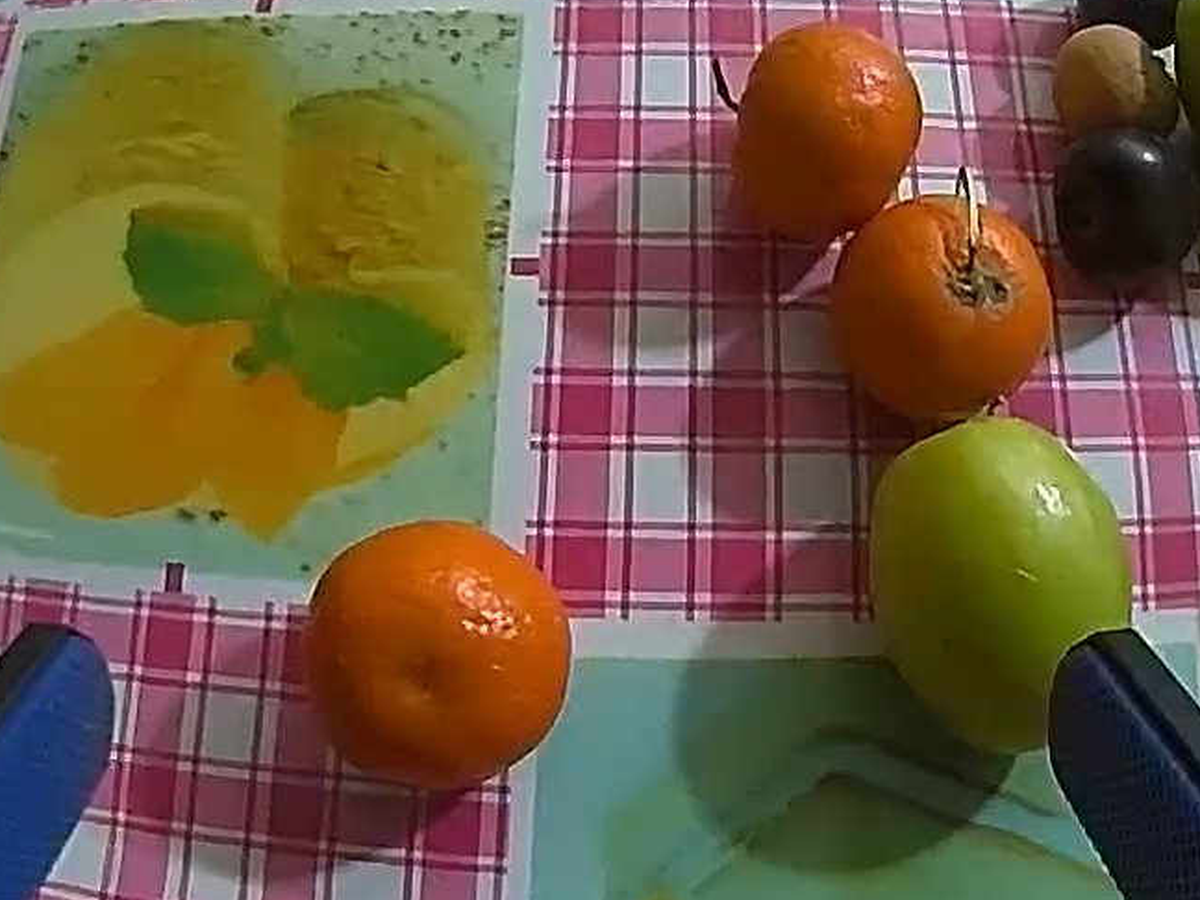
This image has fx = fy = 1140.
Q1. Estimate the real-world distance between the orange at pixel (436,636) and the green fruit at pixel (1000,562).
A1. 8 centimetres.

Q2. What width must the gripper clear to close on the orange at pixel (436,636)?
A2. 4 centimetres.

